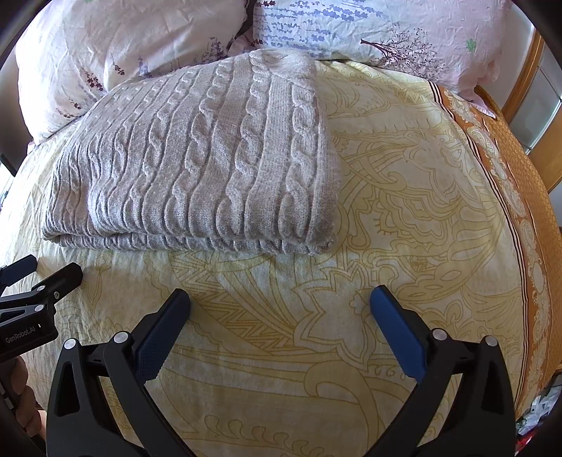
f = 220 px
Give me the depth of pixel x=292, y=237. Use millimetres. 89 millimetres
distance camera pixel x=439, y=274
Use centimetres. 11.2 centimetres
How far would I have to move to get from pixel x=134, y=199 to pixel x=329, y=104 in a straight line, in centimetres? 19.0 centimetres
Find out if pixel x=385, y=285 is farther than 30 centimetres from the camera Nope
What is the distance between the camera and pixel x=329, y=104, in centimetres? 18.7 centimetres
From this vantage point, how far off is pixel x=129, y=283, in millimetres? 111 millimetres
